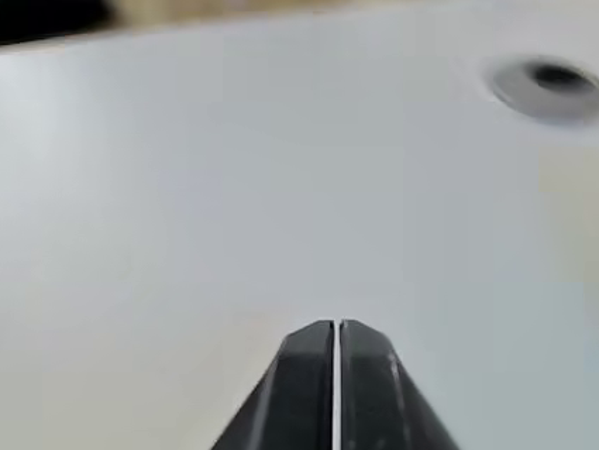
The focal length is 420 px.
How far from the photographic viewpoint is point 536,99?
23.1 cm

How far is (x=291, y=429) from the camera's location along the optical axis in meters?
0.06

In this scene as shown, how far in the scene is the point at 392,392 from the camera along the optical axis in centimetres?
6.4

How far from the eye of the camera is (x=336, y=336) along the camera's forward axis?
0.290 ft

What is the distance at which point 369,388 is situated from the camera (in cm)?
6.5

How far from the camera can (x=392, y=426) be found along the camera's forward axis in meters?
0.06

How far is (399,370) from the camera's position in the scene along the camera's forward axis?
0.227 ft

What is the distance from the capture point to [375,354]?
0.236ft

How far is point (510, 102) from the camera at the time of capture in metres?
0.23
